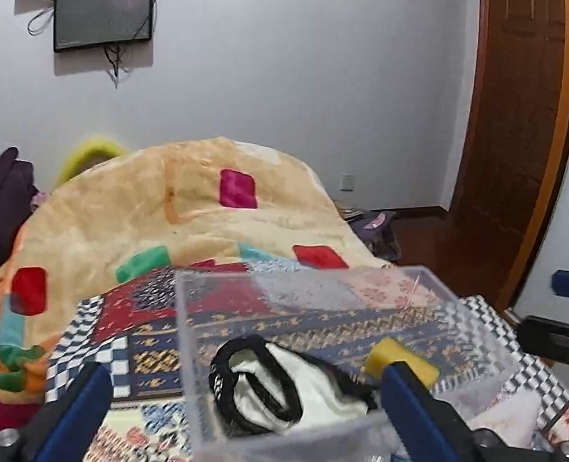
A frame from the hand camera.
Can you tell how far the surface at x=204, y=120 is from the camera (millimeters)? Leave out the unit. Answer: 1450
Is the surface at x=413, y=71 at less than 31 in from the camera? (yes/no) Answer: no
